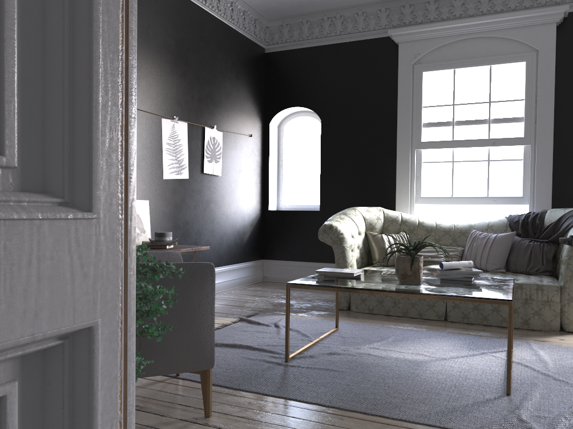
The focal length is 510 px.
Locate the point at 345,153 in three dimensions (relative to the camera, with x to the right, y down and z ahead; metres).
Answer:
(0.83, -0.86, 7.17)

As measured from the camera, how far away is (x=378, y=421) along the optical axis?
2549 millimetres

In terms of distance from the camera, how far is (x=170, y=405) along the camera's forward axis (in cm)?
272

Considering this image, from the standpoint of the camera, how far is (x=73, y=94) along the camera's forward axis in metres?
0.75

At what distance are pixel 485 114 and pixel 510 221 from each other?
4.85 feet

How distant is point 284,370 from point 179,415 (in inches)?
36.3

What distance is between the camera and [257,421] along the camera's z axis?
8.27 feet

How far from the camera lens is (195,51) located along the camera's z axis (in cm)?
607

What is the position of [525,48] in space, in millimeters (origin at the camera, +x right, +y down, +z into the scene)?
(2875, -1998, 6130)

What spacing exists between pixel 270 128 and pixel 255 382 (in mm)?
5162

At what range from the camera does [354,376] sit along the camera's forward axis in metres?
3.23

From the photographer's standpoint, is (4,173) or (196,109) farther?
(196,109)

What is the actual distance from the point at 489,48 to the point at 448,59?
19.4 inches

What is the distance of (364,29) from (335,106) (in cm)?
110

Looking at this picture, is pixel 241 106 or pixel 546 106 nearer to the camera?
pixel 546 106

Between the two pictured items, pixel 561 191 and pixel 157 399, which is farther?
pixel 561 191

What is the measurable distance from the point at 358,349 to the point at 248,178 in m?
3.92

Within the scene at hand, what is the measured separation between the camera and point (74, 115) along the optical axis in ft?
2.47

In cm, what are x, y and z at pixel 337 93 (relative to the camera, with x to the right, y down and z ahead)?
(72, -173, 723)

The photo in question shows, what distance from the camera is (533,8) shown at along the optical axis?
6.14 m

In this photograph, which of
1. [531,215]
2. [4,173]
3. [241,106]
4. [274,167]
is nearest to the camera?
[4,173]

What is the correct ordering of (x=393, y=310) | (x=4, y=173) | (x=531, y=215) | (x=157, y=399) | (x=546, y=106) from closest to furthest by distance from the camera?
(x=4, y=173), (x=157, y=399), (x=393, y=310), (x=531, y=215), (x=546, y=106)

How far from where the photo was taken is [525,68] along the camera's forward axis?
20.1 ft
